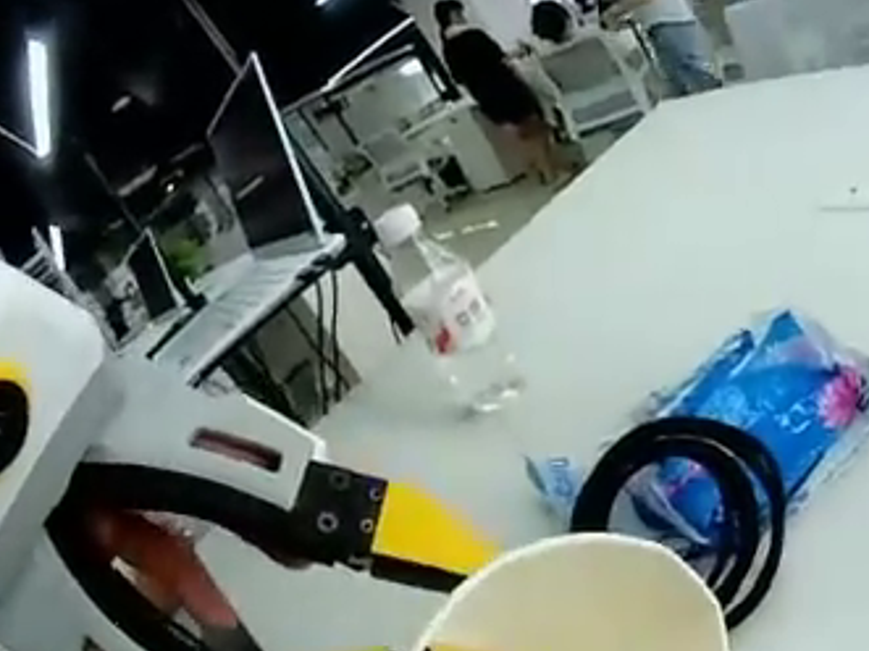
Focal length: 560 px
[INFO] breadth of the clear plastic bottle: 5.6 centimeters
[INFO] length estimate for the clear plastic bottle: 17.8 centimeters
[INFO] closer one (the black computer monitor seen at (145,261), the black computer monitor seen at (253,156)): the black computer monitor seen at (253,156)
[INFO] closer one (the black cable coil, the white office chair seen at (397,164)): the black cable coil
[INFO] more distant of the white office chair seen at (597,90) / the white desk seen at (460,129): the white desk
